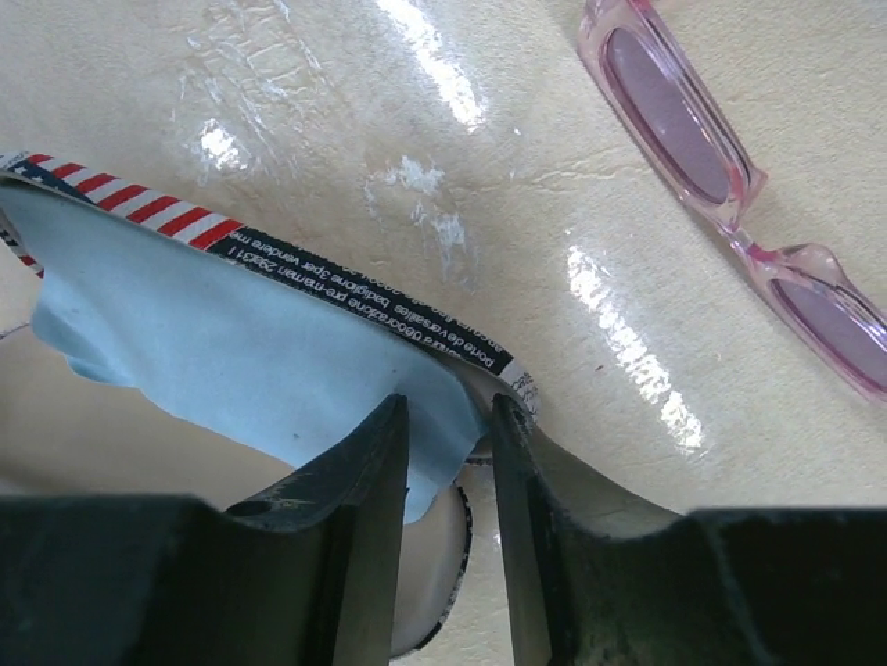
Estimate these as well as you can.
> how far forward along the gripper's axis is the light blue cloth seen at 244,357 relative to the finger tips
around 11 mm
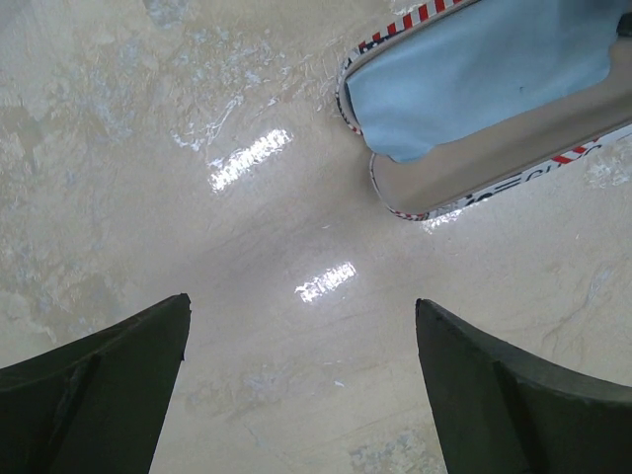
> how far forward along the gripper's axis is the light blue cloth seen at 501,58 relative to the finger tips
around 127 mm
